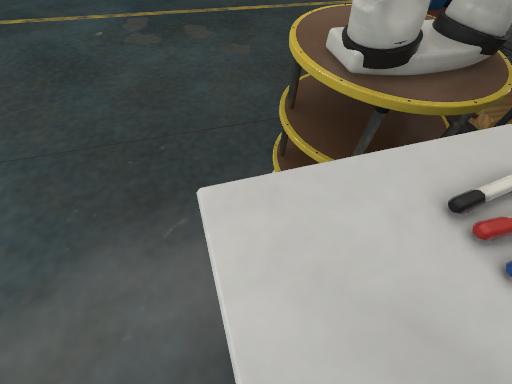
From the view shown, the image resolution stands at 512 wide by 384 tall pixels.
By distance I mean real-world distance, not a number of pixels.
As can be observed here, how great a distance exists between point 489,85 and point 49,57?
3.094 meters

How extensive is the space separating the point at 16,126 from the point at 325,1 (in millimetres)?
3825

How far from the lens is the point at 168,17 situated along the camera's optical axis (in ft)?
9.543

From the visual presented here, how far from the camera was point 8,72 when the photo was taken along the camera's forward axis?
2095 mm

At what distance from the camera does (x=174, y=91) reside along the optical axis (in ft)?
6.701

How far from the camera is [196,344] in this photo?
101.2 centimetres

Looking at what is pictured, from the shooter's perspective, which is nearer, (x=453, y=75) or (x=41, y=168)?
(x=453, y=75)

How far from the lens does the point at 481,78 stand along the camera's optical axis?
1.934ft

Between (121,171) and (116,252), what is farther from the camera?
(121,171)

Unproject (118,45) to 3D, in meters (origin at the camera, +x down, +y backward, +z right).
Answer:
(-1.436, -2.457, -1.347)

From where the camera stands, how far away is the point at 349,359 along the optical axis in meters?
0.186

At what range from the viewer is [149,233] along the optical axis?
1.290 meters

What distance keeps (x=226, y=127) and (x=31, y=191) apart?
121.4 centimetres

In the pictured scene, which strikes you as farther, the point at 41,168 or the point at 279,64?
the point at 279,64

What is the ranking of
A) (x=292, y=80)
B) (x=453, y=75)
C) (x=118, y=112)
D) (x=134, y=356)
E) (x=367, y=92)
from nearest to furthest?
1. (x=367, y=92)
2. (x=453, y=75)
3. (x=292, y=80)
4. (x=134, y=356)
5. (x=118, y=112)

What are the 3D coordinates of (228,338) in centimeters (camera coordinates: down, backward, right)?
(11.3, -19.3, -2.1)

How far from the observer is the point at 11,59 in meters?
2.217

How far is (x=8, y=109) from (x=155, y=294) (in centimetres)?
184.6

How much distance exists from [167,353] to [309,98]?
111.7cm

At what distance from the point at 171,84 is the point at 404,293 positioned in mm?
2285

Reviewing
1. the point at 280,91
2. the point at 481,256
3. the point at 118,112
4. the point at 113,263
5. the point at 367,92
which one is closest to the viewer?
the point at 481,256

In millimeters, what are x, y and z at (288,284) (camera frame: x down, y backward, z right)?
(80, -216, 28)

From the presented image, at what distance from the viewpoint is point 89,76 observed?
6.939ft
